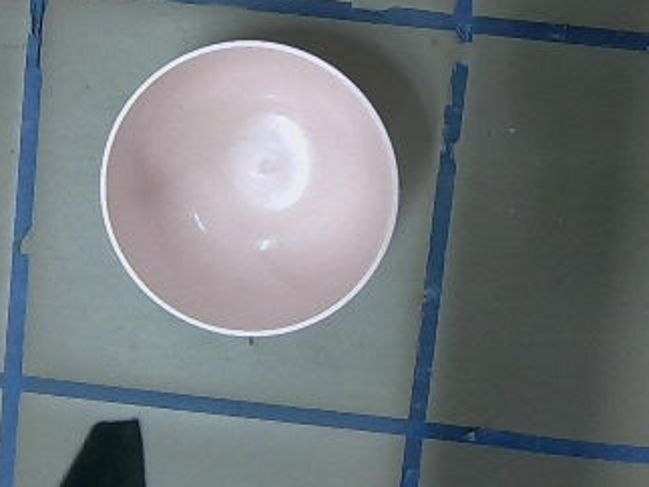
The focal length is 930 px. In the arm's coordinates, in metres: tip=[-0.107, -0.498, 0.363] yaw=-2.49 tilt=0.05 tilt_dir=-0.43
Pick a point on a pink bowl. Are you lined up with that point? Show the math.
Pink bowl: at (248, 184)
Where the gripper would land: (395, 185)
Gap right in the image ≈ -0.082 m
Gap up in the image ≈ -0.007 m
Image right, in the arm's axes = (cos(yaw), sin(yaw)) = (cos(-2.49), sin(-2.49)) = (-0.795, -0.606)
Image up, in the arm's axes = (-sin(yaw), cos(yaw)) = (0.606, -0.795)
Move = gap right × image right + gap up × image up = -0.082 × (-0.795, -0.606) + (-0.007) × (0.606, -0.795) = (0.061, 0.055) m
Goal = tip + move = (-0.107, -0.498) + (0.061, 0.055) = (-0.046, -0.443) m
Distance to move = √(0.061² + 0.055²) = 0.082 m
Lined up (within 0.02 m)? 0.082 ≥ 0.02, so no
